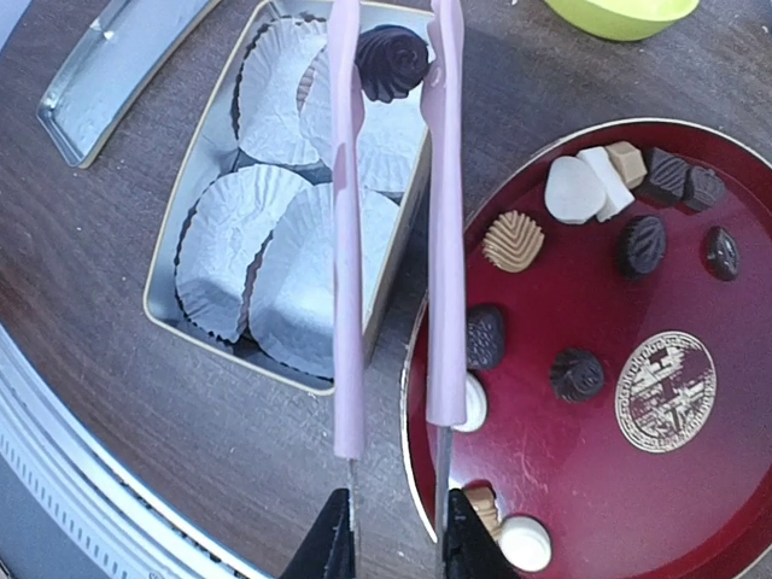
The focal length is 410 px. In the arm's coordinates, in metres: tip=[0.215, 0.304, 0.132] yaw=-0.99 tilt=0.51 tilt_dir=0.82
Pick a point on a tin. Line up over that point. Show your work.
Tin: pixel (164, 281)
Going straight down, the gripper lands at: (427, 413)
Error right in the picture ≈ -0.136 m
Error up in the picture ≈ 0.069 m
Picture right, in the arm's axes = (cos(yaw), sin(yaw)) = (cos(-0.99), sin(-0.99)) = (0.549, -0.836)
Picture up, in the arm's axes = (-sin(yaw), cos(yaw)) = (0.836, 0.549)
Move = error right × picture right + error up × picture up = -0.136 × (0.549, -0.836) + 0.069 × (0.836, 0.549) = (-0.017, 0.152) m
Goal = tip + move = (0.215, 0.304) + (-0.017, 0.152) = (0.198, 0.456) m
Distance to move = √((-0.017)² + 0.152²) = 0.153 m
Already lined up (within 0.02 m)? 0.153 ≥ 0.02, so no
